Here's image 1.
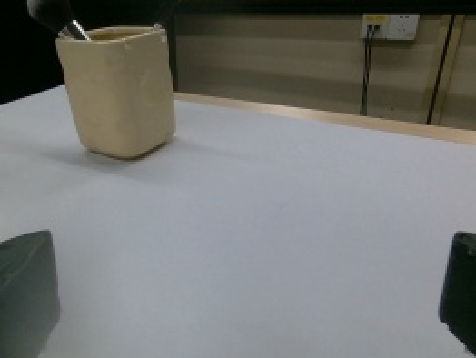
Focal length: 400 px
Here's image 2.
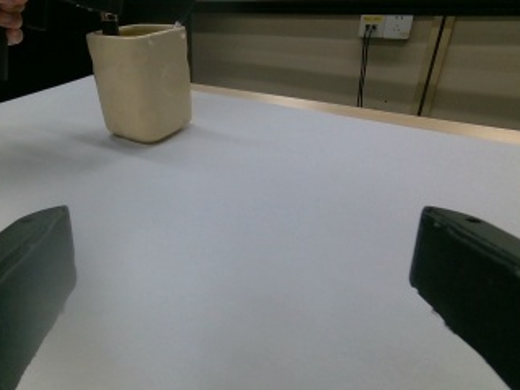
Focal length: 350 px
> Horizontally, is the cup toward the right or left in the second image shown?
Left
